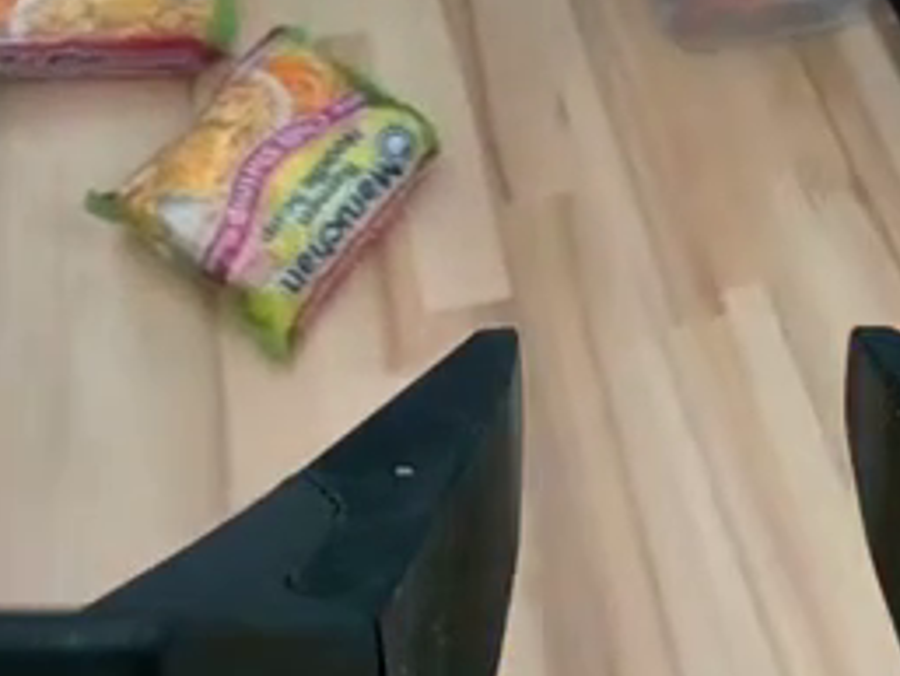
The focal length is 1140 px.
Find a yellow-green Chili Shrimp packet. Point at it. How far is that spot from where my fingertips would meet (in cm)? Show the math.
Where the fingertips would meet: at (698, 374), depth ~ 10.9 cm
Yellow-green Chili Shrimp packet: at (260, 201), depth ~ 51.9 cm
Forward = object depth - fingertip depth = 51.9 - 10.9 = 41.0 cm
Right of the fingertips ~ -16.0 cm
Down from the fingertips ~ -0.9 cm
Total distance = sqrt(forward**2 + right**2 + down**2) = sqrt(41.0**2 + (-16.0)**2 + (-0.9)**2) = 44.0 cm
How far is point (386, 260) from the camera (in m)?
0.55
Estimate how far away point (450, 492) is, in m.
0.07
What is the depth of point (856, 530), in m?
0.49
